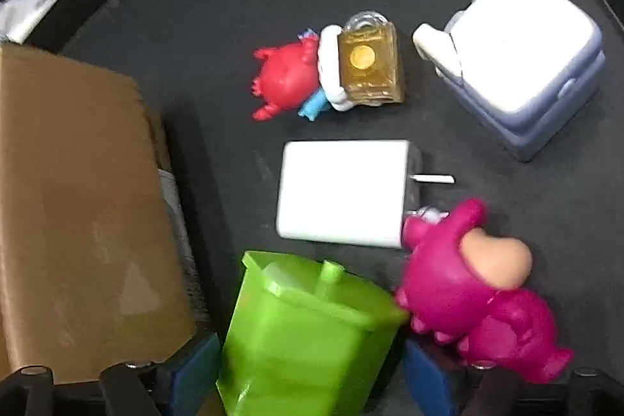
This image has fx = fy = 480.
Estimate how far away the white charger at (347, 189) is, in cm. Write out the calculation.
Actual size ~ 5.1 cm
Edges: (279, 183), (419, 196)
Apparent size = sqrt((419 - 279)**2 + (196 - 183)**2) = 141 px
Distance from the camera = focal length * actual size / apparent size = 480 * 5.1 / 141 = 17.4 cm
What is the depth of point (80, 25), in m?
0.291
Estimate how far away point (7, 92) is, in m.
0.149
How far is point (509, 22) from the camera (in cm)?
11.9
